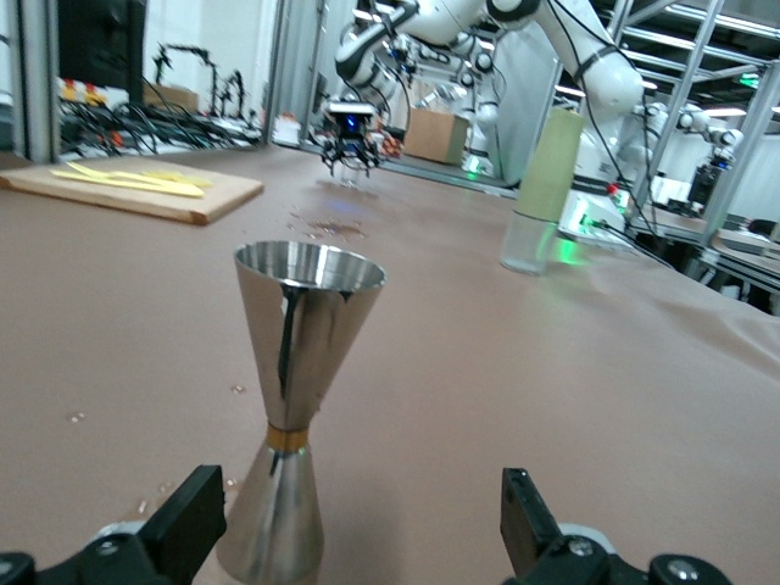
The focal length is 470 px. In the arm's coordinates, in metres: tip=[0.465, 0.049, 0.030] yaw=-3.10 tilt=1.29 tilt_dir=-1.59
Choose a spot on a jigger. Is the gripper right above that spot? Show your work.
Jigger: pixel (289, 408)
Spot straight below the gripper: (345, 569)
Gap right in the image ~ -0.029 m
Gap up in the image ~ -0.001 m
Image right, in the arm's axes = (cos(yaw), sin(yaw)) = (cos(-3.10), sin(-3.10)) = (-0.999, -0.042)
Image up, in the arm's axes = (-sin(yaw), cos(yaw)) = (0.042, -0.999)
Move = gap right * image right + gap up * image up = -0.029 * (-0.999, -0.042) + (-0.001) * (0.042, -0.999) = (0.029, 0.002) m
Target = tip + move = (0.465, 0.049) + (0.029, 0.002) = (0.494, 0.051) m
Distance to move = sqrt(0.029**2 + 0.002**2) = 0.029 m
Lined up (within 0.02 m)? 0.029 >= 0.02, so no
